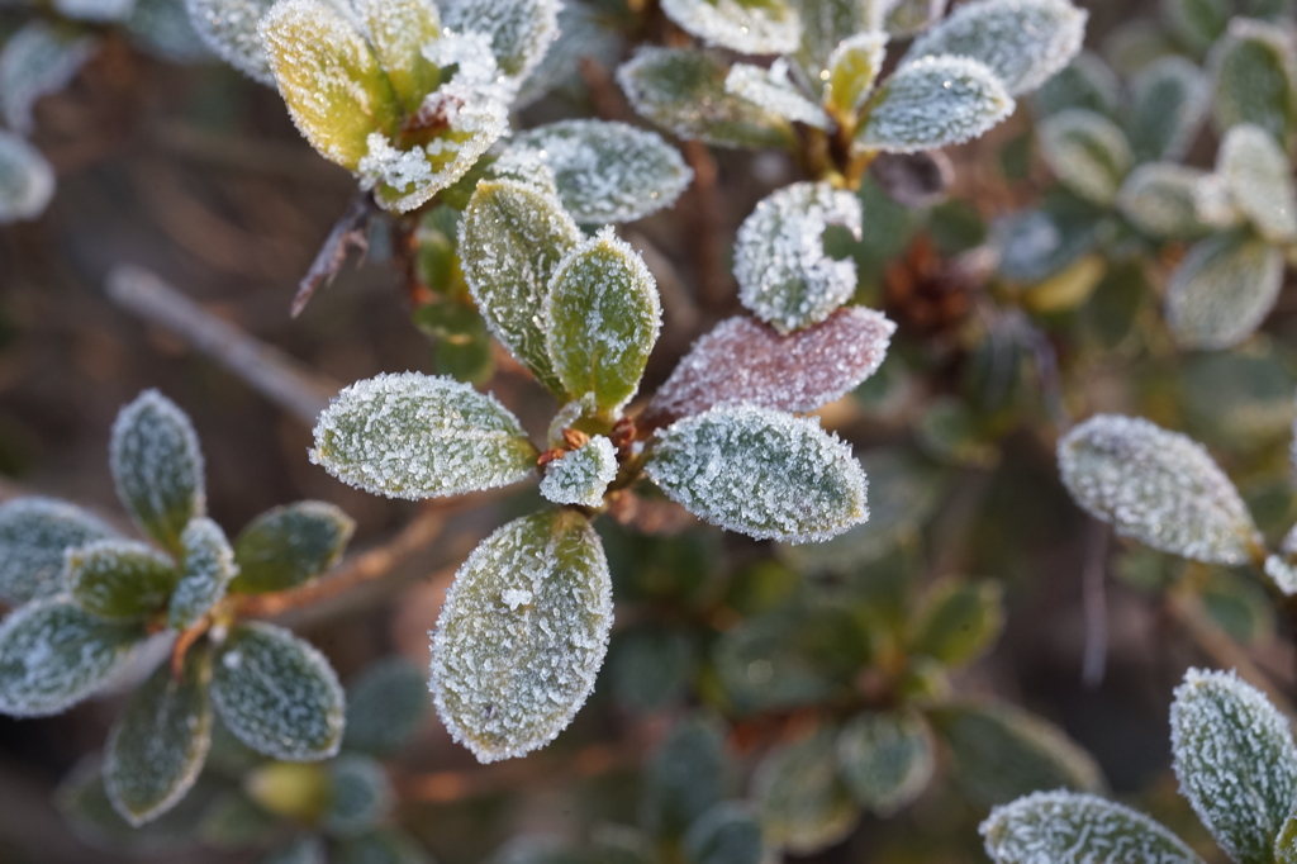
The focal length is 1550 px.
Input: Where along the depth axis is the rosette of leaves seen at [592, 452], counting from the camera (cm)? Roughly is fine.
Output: It's roughly 12cm from the lens.
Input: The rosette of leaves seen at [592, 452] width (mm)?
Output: I'd put it at 45mm.
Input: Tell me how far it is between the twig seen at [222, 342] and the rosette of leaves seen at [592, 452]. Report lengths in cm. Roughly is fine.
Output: Looks like 9cm.
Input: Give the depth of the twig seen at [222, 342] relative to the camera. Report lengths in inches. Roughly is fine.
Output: Close to 8in.
